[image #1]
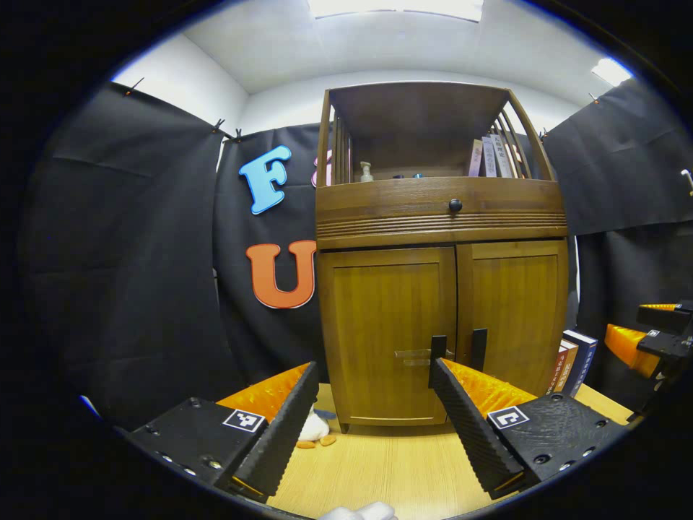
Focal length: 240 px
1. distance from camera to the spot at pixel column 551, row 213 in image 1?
Around 0.343 meters.
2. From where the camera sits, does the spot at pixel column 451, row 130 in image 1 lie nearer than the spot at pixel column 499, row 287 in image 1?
no
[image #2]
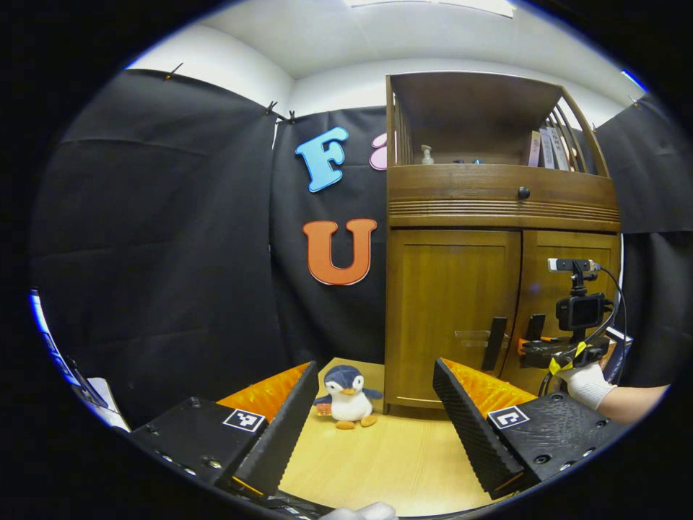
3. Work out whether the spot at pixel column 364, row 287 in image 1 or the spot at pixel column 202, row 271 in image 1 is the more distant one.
I'd go with the spot at pixel column 202, row 271 in image 1.
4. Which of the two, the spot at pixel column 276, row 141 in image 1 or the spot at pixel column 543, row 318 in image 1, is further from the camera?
The spot at pixel column 276, row 141 in image 1, by depth.
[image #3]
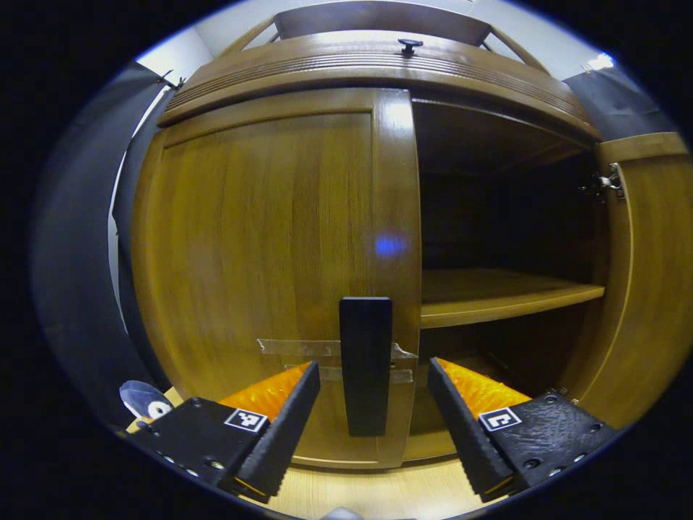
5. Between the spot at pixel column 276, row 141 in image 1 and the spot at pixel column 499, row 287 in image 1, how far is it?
My estimate is 1.125 meters.
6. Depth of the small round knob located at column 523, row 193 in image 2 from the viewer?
That's 0.335 meters.
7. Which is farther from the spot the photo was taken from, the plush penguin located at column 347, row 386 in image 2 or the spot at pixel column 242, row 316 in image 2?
Probably the spot at pixel column 242, row 316 in image 2.
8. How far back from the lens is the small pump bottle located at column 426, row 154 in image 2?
Looks like 0.704 meters.
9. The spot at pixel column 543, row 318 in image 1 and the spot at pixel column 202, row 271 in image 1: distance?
Estimated: 1.090 meters.
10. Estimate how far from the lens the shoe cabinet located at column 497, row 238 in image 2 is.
The depth is 0.380 meters.
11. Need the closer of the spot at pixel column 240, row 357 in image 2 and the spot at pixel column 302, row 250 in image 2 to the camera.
The closer one is the spot at pixel column 240, row 357 in image 2.
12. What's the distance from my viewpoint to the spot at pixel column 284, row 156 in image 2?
I'd estimate 0.968 meters.
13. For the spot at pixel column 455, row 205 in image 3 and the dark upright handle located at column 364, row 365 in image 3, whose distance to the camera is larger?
The spot at pixel column 455, row 205 in image 3.
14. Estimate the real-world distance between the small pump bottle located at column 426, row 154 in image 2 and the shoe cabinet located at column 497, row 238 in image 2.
My estimate is 0.500 meters.
